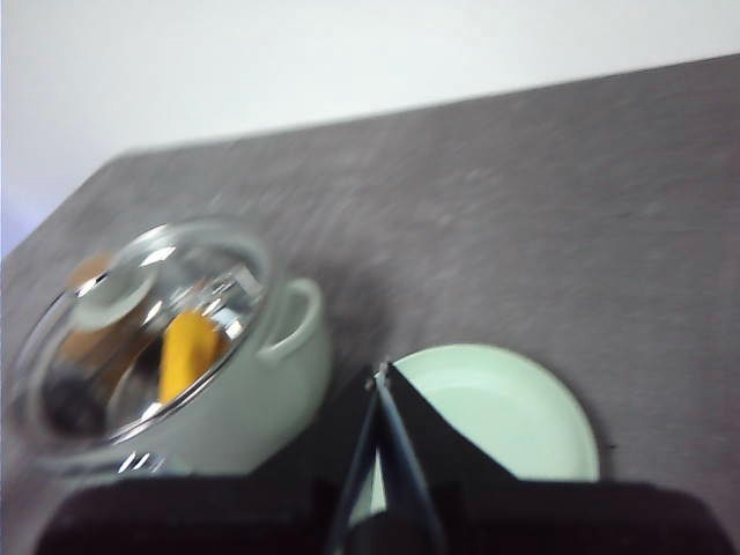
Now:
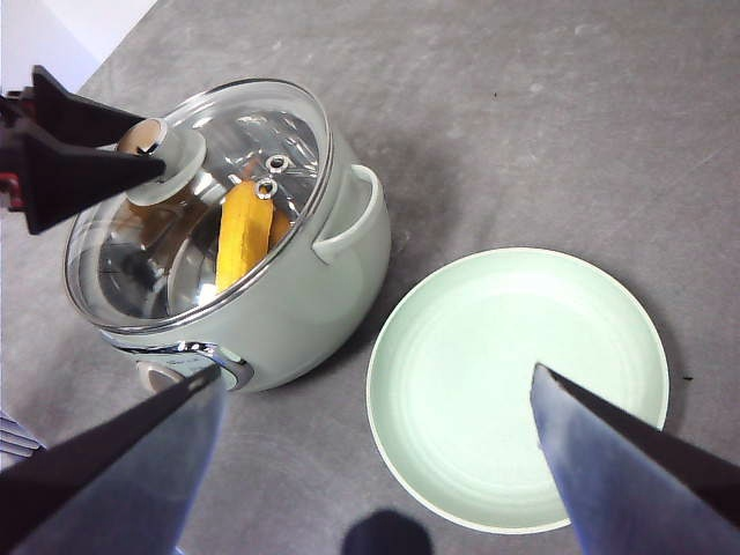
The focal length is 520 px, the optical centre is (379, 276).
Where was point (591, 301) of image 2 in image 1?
[516, 386]
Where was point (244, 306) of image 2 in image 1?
[189, 415]
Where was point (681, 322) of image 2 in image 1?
[595, 396]
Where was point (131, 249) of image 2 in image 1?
[73, 379]
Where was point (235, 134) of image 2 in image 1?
[180, 269]
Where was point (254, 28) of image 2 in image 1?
[193, 186]
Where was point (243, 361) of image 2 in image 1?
[191, 477]
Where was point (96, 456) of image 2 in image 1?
on the gripper
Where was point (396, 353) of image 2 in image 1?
hidden
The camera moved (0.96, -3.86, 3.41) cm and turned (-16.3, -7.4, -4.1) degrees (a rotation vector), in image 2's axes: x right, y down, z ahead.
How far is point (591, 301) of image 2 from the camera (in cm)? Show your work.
Same point in image 1: (516, 386)
Lens distortion: small
Without the rotation = (516, 386) rotated by (16.3, 7.4, 4.1) degrees = (584, 250)
Parallax in y = 250 - 301 = -51 px
Pixels from centre = 250 - 276 = -26 px
Depth = (focal length × move down - pixels from centre × move ahead) / parallax = (520 × (-3.86) - (-26) × 3.41) / (-51) = (-2007.2 - (-88.66)) / (-51) = -1918.54 / (-51) = 37.6 cm
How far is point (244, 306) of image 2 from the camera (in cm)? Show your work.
Same point in image 1: (189, 415)
Lens distortion: small
Without the rotation = (189, 415) rotated by (16.3, 7.4, 4.1) degrees = (263, 251)
Parallax in y = 251 - 306 = -55 px
Pixels from centre = 251 - 276 = -25 px
Depth = (focal length × move down - pixels from centre × move ahead) / parallax = (520 × (-3.86) - (-25) × 3.41) / (-55) = (-2007.2 - (-85.25)) / (-55) = -1921.95 / (-55) = 34.9 cm
